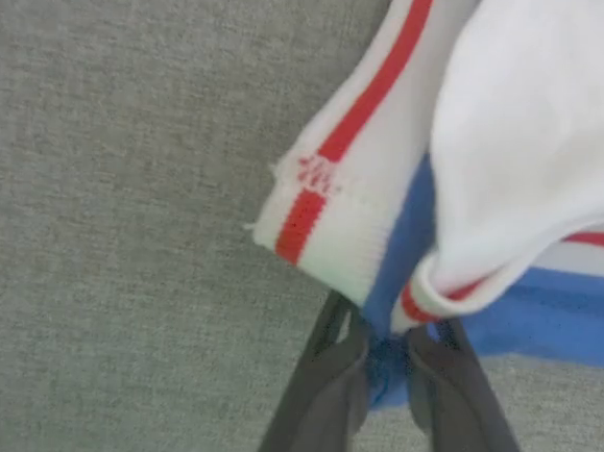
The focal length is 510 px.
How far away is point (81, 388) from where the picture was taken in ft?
0.454

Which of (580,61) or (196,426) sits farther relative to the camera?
(196,426)

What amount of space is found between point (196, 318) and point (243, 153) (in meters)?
0.045

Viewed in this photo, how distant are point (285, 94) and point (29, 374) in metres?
0.097

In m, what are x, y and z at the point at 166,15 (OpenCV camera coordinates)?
(-0.031, -0.050, 0.125)

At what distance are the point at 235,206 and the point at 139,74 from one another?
38 mm

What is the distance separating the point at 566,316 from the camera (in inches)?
5.26

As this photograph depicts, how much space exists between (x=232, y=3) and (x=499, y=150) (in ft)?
0.237

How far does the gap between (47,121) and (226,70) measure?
0.043 metres

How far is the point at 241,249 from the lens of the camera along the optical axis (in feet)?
0.442

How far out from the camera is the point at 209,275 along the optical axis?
135 mm

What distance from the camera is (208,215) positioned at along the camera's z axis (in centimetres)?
13.3

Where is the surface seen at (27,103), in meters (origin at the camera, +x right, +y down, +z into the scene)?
(-0.063, -0.028, 0.126)

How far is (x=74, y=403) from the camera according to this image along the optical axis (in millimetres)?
139

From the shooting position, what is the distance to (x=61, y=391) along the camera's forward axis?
0.453 feet

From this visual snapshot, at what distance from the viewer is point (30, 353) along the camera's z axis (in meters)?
0.136

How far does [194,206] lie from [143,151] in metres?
0.018

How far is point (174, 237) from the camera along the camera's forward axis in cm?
13.3

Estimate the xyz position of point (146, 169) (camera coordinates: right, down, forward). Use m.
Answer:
(-0.037, -0.014, 0.130)

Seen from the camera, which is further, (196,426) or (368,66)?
(196,426)
